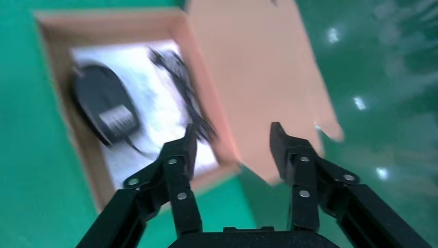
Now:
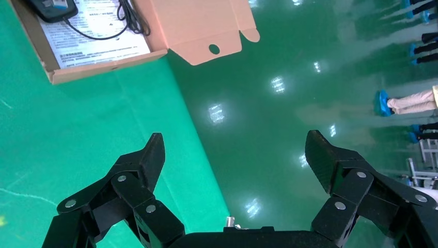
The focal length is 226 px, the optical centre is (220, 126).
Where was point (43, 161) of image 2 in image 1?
out of view
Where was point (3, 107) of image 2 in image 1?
out of view
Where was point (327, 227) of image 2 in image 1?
on the gripper
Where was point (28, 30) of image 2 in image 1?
[92, 163]
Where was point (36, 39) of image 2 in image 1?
[98, 172]
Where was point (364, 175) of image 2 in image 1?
on the gripper
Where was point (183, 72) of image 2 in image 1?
[251, 179]
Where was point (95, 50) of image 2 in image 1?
hidden
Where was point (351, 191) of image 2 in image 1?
on the gripper
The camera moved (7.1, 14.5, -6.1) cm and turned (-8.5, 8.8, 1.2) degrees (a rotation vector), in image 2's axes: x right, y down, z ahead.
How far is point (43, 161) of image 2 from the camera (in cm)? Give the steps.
In image 1: out of view, so can't triangulate
Depth ≈ 31.6 cm
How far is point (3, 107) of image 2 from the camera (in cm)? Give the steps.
In image 1: out of view, so can't triangulate
Depth ≈ 29.4 cm
